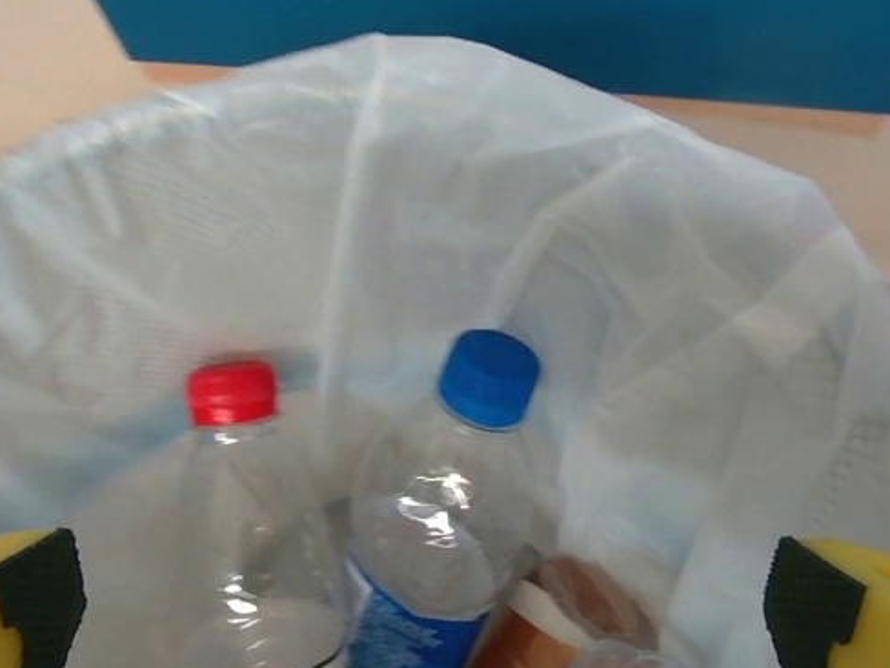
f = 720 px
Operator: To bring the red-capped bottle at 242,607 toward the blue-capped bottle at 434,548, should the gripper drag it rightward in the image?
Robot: yes
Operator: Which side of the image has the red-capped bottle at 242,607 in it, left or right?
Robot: left
